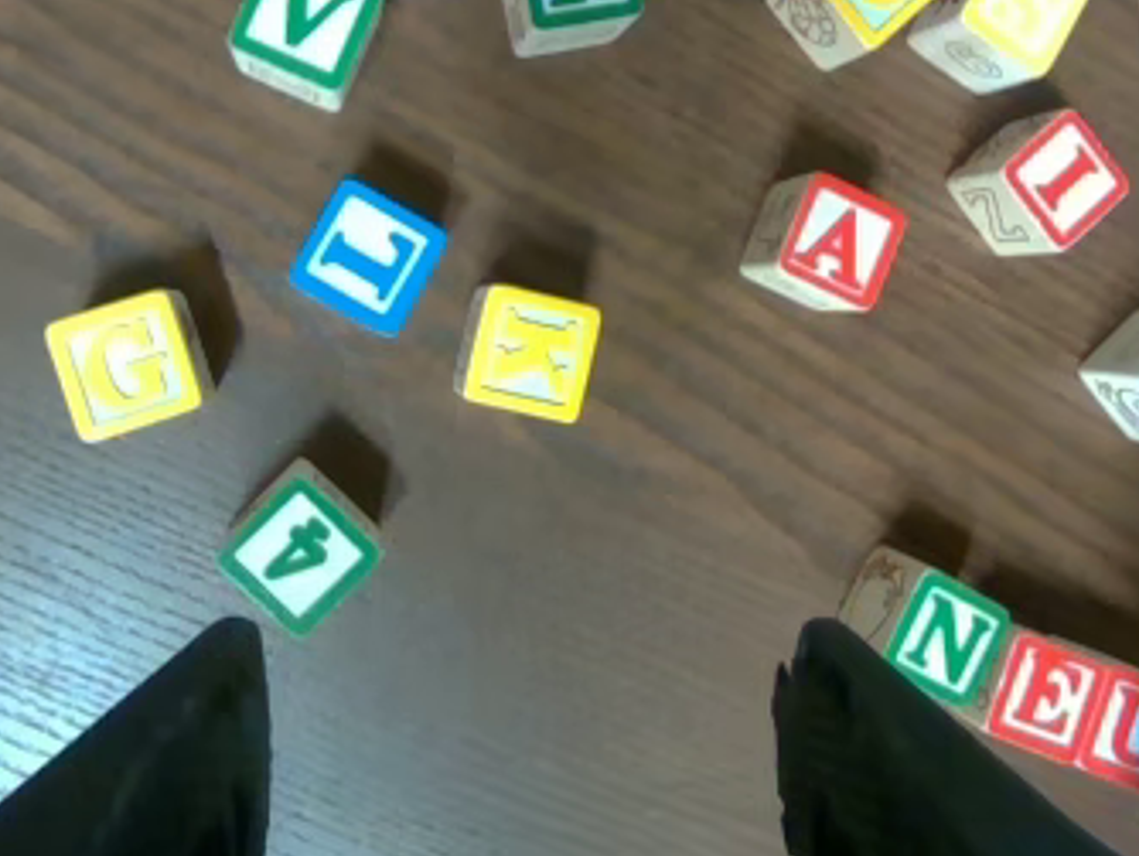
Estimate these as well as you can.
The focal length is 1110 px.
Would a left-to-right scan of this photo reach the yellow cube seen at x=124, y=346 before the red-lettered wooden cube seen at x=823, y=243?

yes

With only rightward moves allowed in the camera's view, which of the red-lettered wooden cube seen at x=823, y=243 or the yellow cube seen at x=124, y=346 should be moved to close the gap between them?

the yellow cube

